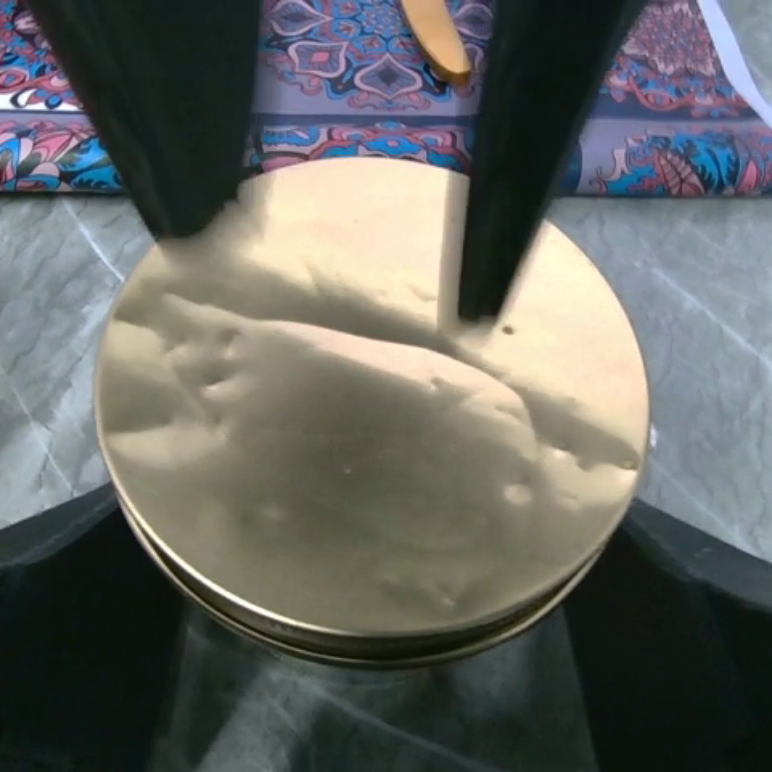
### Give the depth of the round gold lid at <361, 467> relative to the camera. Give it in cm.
approximately 7.8 centimeters

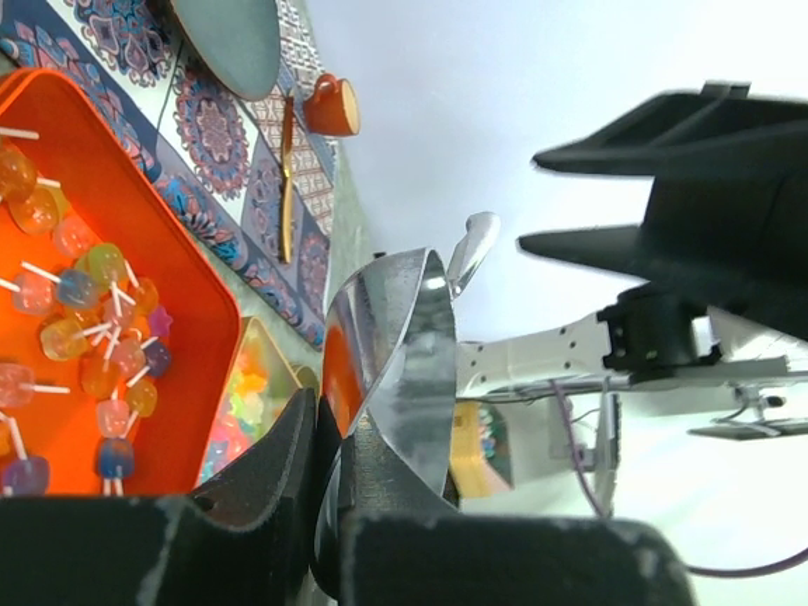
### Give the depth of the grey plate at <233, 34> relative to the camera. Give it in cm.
approximately 48.2 centimeters

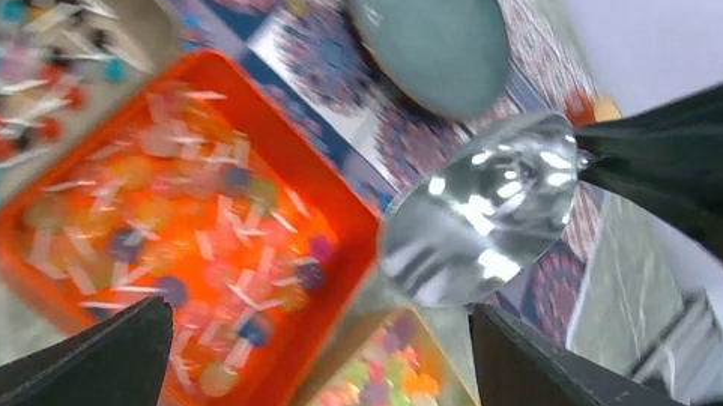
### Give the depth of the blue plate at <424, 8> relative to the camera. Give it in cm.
approximately 57.3 centimeters

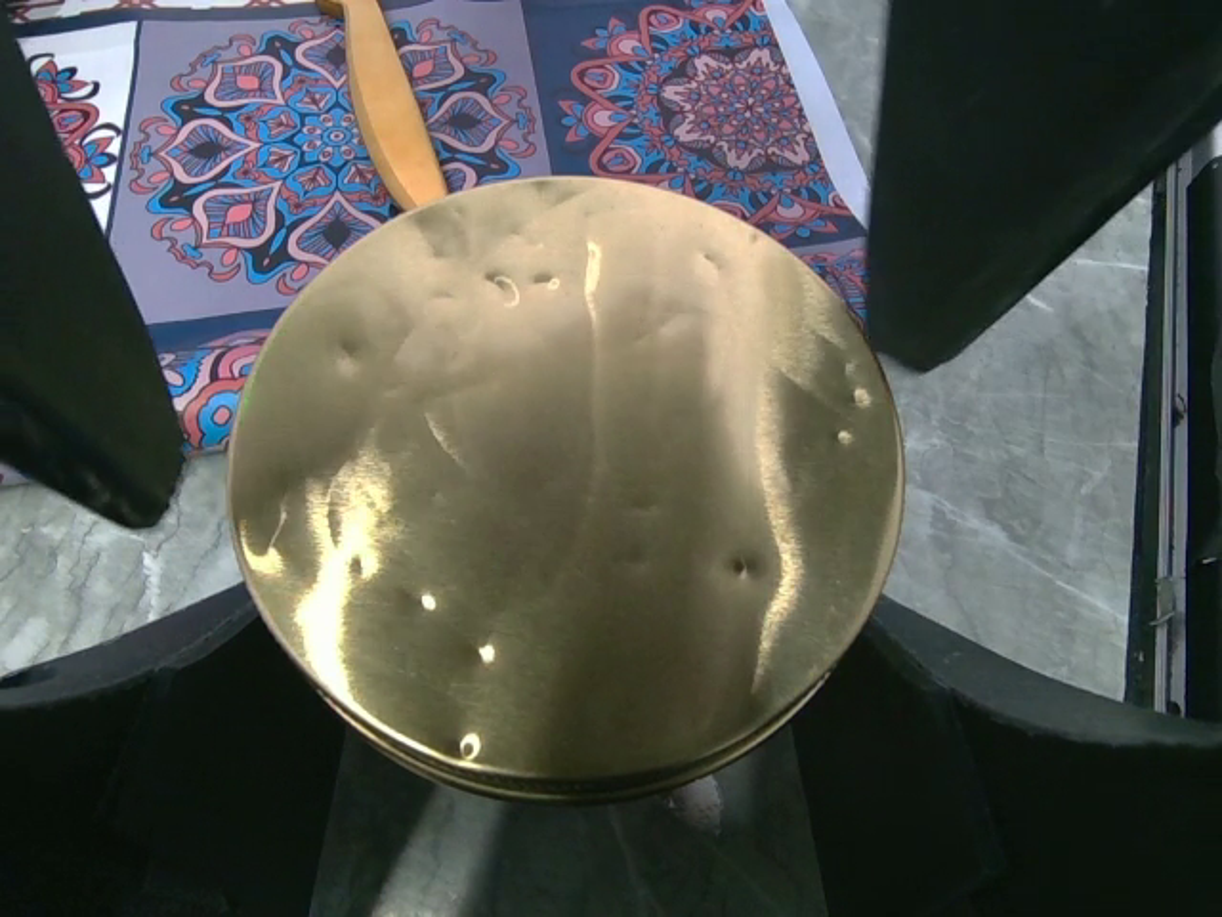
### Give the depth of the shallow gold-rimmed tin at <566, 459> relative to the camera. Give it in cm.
approximately 8.8 centimeters

